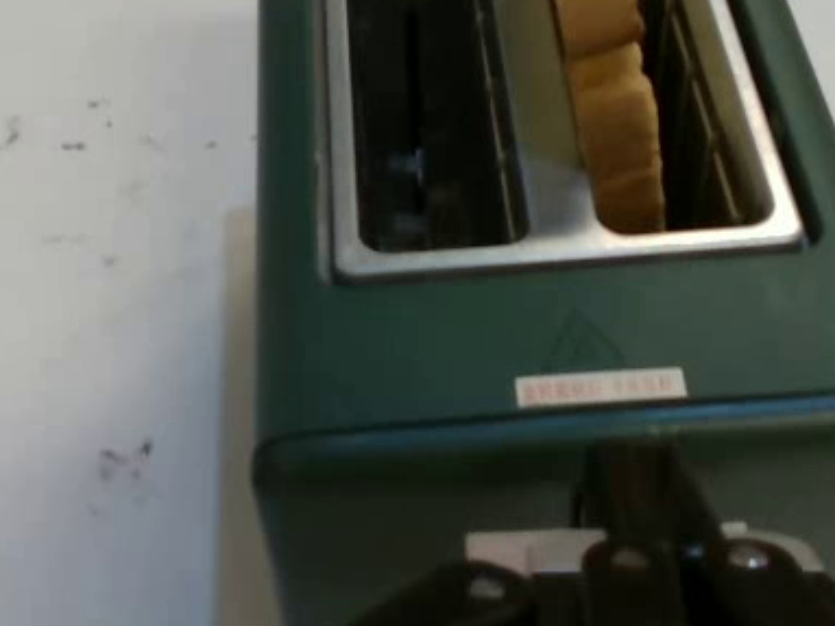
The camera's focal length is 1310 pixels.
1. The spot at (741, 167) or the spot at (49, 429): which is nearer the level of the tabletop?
The spot at (49, 429)
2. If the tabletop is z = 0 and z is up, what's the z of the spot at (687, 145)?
Approximately 5.0 inches
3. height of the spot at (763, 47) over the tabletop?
Approximately 6.2 inches
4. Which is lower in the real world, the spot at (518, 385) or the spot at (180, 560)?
The spot at (180, 560)
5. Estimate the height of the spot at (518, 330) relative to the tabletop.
Approximately 6.3 inches
